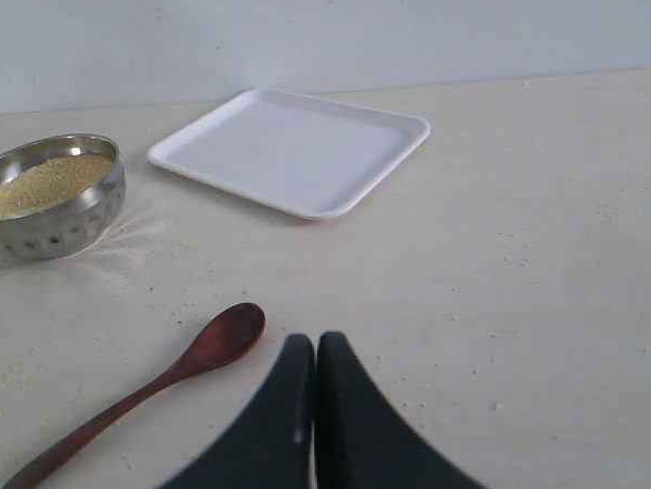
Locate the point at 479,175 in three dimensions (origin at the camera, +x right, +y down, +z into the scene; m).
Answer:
(0.138, -0.062, 0.485)

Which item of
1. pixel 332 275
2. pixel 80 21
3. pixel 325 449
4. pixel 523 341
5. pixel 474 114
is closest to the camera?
pixel 325 449

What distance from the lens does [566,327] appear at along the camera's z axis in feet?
1.129

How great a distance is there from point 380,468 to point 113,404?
311 millimetres

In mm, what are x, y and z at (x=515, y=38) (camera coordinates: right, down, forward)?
(210, -228, 597)

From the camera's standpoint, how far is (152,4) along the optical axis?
0.619 metres

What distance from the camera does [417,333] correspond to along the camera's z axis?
0.354 meters

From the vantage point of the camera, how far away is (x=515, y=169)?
19.16 inches

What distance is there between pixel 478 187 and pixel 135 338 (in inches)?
11.99

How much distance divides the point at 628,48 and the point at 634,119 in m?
0.115

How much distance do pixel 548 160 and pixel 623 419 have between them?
0.862 feet

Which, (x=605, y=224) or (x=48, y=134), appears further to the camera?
(x=48, y=134)

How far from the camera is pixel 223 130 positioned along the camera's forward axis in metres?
0.618

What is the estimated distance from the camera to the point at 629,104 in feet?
1.805

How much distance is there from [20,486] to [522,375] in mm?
289

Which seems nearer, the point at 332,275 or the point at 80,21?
the point at 332,275

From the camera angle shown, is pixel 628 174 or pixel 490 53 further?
pixel 490 53

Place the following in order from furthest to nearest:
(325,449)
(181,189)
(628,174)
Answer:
(181,189) > (628,174) > (325,449)

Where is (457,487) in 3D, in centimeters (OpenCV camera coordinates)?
(1.6, 2.9, 6.6)

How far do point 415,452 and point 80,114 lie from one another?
2.448 ft

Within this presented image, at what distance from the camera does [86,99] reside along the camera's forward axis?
715 millimetres

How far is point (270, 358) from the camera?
1.155ft

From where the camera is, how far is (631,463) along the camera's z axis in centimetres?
27.4
